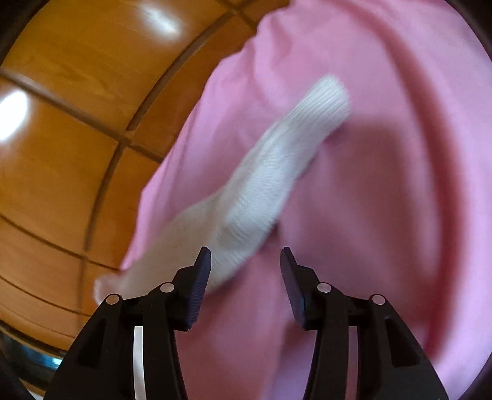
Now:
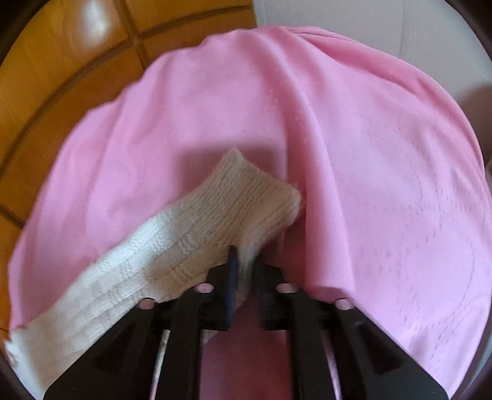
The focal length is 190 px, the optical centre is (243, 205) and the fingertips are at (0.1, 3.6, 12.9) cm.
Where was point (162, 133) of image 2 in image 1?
[295, 52]
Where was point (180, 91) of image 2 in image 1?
[297, 32]
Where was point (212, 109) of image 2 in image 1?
[323, 34]
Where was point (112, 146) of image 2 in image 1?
[257, 68]
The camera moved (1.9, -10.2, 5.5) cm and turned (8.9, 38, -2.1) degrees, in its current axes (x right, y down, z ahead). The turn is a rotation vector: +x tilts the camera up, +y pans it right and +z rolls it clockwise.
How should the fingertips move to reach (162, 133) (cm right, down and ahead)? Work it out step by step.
In image 1: (295, 52)
Lens distortion: too large to triangulate
Estimated depth ≈ 16.9 cm
Right of the camera ≈ -8.2 cm
Down from the camera ≈ -7.3 cm
From the fingertips = (right, down, depth) - fingertips = (-8.2, -7.3, 16.9) - (0.1, 3.6, 12.9) = (-8.3, -10.9, 4.0) cm
Between the fingers? no
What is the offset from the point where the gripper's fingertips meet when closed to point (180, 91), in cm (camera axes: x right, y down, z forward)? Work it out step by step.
In image 1: (297, 32)
Lens distortion: too large to triangulate
Estimated depth ≈ 19.1 cm
Right of the camera ≈ -7.7 cm
Down from the camera ≈ -13.9 cm
From the fingertips = (right, down, depth) - fingertips = (-7.7, -13.9, 19.1) - (0.1, 3.6, 12.9) = (-7.8, -17.5, 6.2) cm
Between the fingers? no
